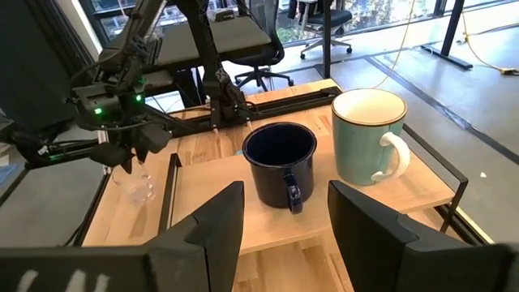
### To move the black mug at (280, 145) onto the spot of the teal mug at (370, 109) by the shortest path, which way does it go in the image, left or right?
A. left
B. right
B.

### If I put my fingers on the right side of the black mug at (280, 145), from the camera's view, are they between the black mug at (280, 145) and the teal mug at (370, 109)?
A. no
B. yes
B.

